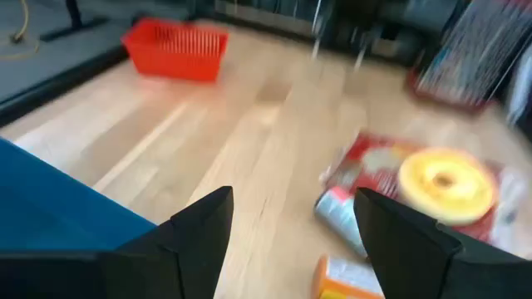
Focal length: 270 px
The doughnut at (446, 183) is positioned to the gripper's right.
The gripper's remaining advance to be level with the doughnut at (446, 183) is 14.2 cm.
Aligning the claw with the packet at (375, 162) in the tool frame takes 11.9 cm right and 6.7 cm down.
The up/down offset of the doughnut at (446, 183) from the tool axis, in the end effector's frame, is 6.3 cm down.
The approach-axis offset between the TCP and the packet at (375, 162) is 20.6 cm.
